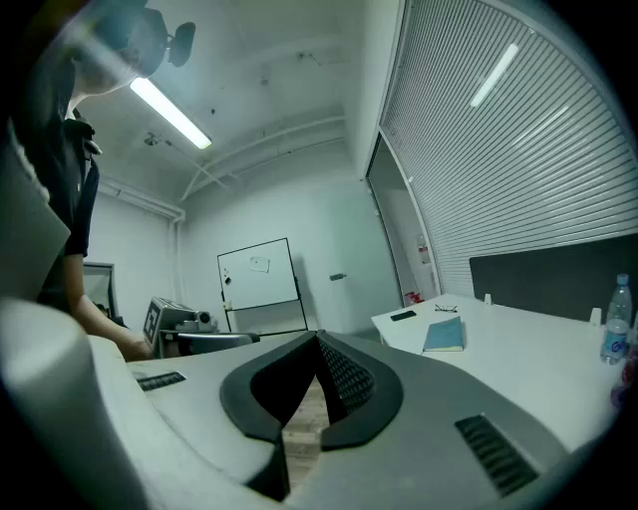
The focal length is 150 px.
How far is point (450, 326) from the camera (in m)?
0.477
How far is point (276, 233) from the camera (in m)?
2.385
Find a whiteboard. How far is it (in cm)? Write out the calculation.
Pixel: (260, 273)
Edge pixels: (251, 247), (262, 305)
Size in pixels = sqrt((262 - 251)**2 + (305 - 247)**2) = 59 px
Real size ~ 84.4 cm
Depth = focal length * real size / size in pixels = 150 * 84.4 / 59 = 214.6 cm
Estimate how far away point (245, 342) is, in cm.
13.4
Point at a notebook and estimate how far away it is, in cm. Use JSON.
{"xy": [444, 335], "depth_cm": 45.2}
